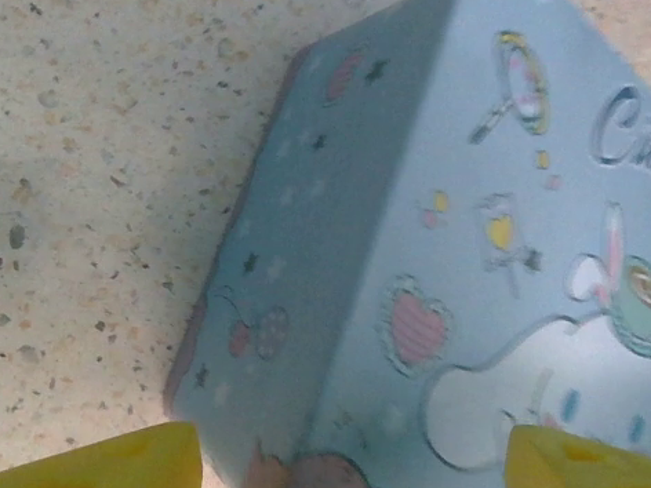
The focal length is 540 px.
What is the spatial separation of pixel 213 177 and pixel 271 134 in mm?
21

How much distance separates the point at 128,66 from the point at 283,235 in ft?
0.203

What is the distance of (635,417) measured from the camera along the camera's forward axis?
142 mm

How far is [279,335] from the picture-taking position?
0.108 metres

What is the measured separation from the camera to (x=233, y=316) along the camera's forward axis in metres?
0.130

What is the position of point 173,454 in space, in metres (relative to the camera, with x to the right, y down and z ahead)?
(-0.023, 0.032, 0.082)

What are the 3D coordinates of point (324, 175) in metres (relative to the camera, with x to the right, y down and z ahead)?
(0.000, -0.015, 0.118)

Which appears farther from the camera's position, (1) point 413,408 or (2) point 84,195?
(2) point 84,195

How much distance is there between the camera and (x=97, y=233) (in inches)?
5.45

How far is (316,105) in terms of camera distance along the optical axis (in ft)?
0.445

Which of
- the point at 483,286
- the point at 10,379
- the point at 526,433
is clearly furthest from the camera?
the point at 10,379

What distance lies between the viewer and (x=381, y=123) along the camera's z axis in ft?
0.348

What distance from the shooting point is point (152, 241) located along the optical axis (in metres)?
0.146

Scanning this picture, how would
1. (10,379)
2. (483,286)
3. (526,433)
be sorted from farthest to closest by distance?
(10,379)
(483,286)
(526,433)

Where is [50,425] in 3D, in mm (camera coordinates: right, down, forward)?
(-69, 46, 135)

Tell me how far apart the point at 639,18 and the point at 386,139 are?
0.771 feet

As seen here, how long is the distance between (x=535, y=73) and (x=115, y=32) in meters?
0.102

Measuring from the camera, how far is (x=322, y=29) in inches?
6.65

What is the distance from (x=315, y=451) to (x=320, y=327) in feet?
0.069

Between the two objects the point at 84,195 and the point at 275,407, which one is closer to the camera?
the point at 275,407

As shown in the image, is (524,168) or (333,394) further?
(524,168)

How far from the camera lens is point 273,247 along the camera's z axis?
0.126m

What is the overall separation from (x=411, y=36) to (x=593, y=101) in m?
0.047
